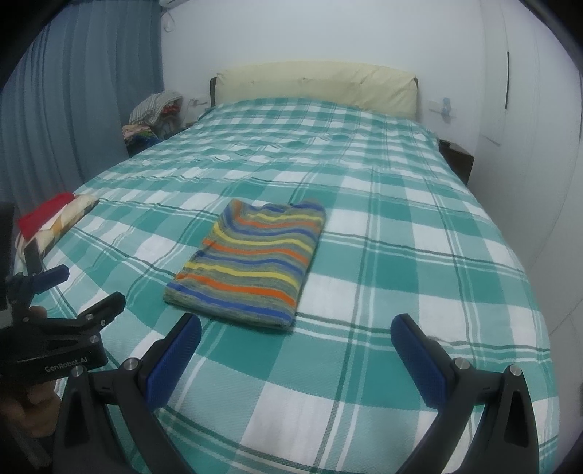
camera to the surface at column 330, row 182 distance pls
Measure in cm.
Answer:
52.7
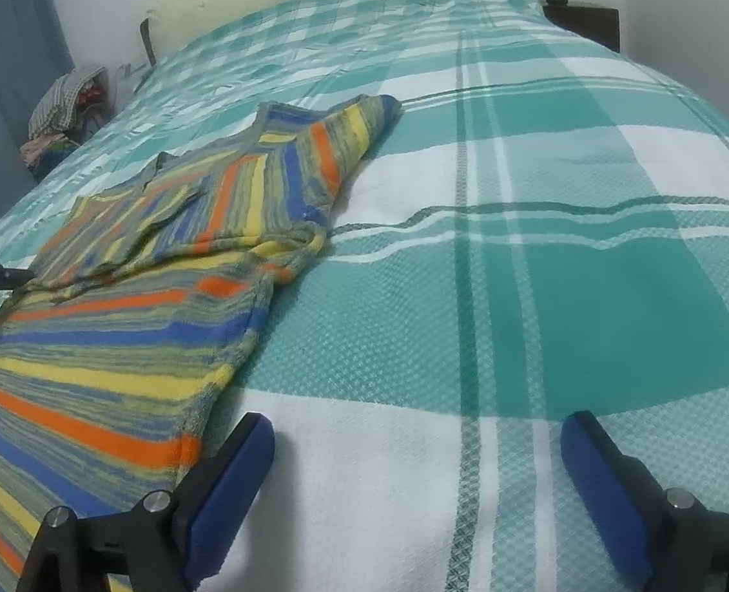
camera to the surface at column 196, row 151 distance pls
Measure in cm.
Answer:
38.1
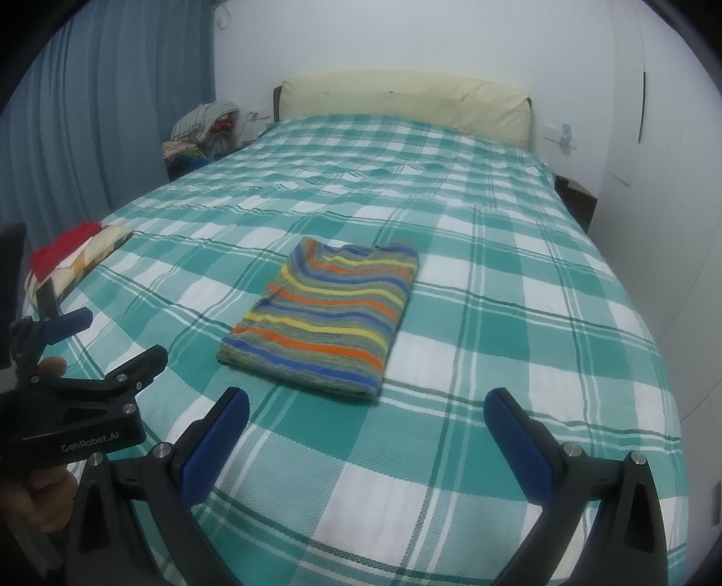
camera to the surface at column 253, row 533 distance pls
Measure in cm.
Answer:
15.0
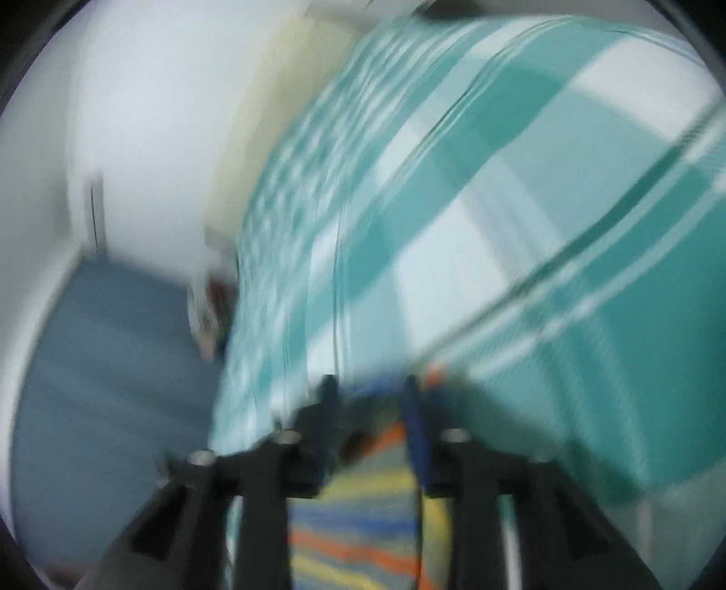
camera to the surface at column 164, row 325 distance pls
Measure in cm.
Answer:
191.0
